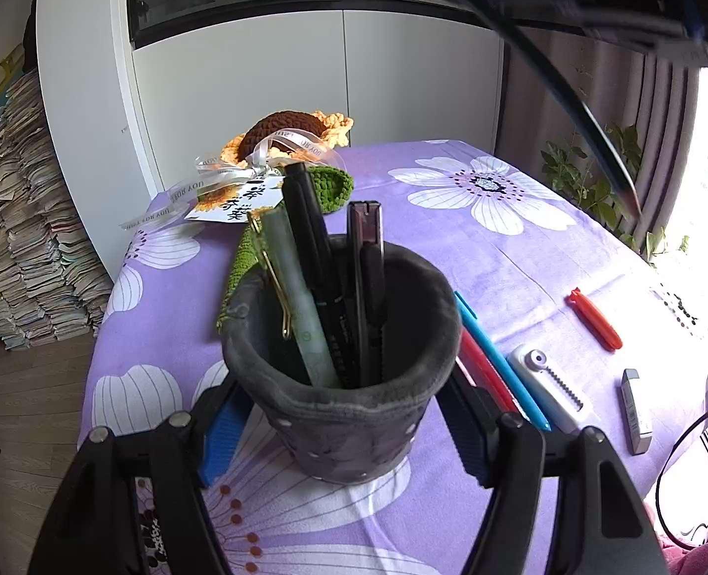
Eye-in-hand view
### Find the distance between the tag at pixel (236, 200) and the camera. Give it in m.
0.294 m.

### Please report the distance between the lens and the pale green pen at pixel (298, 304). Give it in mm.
97 mm.

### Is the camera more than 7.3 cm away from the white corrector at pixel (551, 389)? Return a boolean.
True

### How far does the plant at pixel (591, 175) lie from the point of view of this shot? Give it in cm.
51.3 cm.

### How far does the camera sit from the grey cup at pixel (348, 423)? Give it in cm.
6.5 cm.

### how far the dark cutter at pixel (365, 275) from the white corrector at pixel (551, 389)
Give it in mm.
141 mm.

